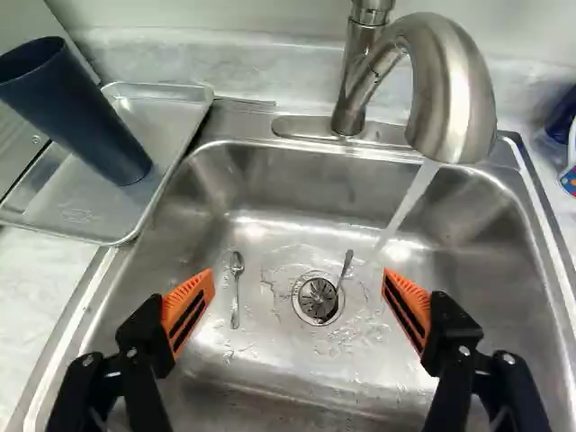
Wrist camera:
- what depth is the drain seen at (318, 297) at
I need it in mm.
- 462 millimeters
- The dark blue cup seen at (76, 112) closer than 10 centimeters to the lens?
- no
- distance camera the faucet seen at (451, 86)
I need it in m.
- 0.123 meters
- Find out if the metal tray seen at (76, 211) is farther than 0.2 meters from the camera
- yes
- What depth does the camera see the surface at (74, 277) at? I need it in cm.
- 27.0 centimeters
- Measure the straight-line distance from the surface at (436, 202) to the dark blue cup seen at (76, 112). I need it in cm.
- 53.0 centimeters
